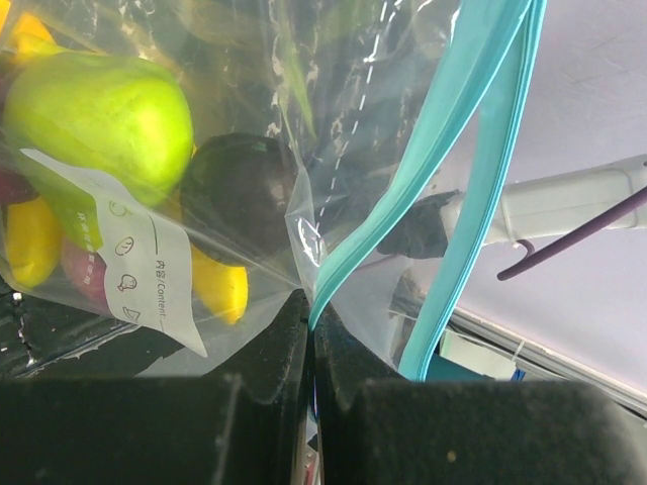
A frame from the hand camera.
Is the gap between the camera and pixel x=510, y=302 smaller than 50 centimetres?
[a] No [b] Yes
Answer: a
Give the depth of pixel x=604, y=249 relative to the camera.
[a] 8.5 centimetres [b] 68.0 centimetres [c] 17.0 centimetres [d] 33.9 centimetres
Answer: b
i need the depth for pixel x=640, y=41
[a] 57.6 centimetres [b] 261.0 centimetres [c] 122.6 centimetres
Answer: a
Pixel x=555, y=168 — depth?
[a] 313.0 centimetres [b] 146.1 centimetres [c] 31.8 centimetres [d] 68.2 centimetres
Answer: d
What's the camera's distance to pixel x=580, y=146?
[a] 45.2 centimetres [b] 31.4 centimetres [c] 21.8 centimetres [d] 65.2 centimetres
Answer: d
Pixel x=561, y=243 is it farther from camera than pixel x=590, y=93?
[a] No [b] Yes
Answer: a
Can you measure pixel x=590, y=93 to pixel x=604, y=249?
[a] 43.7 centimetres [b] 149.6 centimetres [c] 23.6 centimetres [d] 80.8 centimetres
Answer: c
